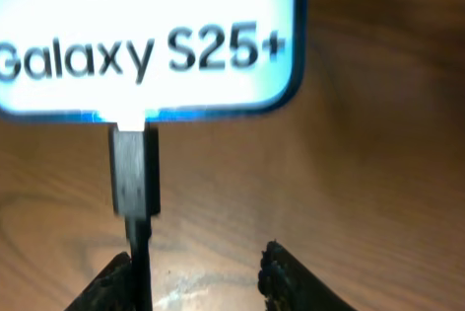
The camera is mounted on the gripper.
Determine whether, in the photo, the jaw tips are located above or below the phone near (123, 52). The jaw tips appear below the phone near (123, 52) in the photo.
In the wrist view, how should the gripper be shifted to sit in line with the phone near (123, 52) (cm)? Go 1.3 cm to the left and 6.4 cm up.
